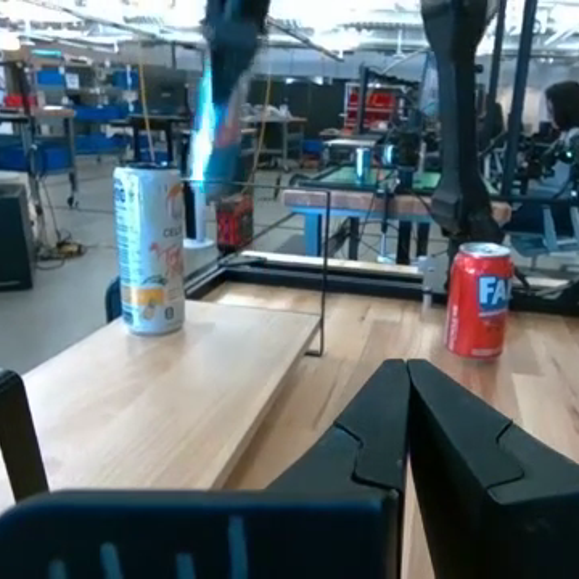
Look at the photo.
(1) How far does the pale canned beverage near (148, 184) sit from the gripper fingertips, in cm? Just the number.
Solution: 40
